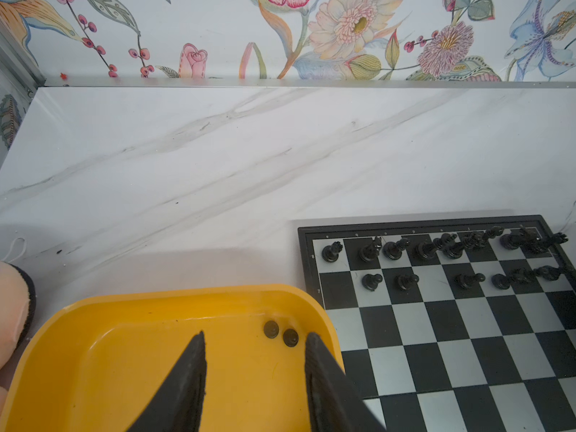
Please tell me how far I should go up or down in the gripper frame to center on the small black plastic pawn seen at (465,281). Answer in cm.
down by 9.4
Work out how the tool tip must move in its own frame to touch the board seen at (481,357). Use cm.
right by 22.2, down by 13.9, forward by 8.7
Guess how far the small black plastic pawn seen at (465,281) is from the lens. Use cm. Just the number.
26.2
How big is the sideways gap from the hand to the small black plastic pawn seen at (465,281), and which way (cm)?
right by 22.8
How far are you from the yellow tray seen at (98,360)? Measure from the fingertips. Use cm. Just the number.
22.4
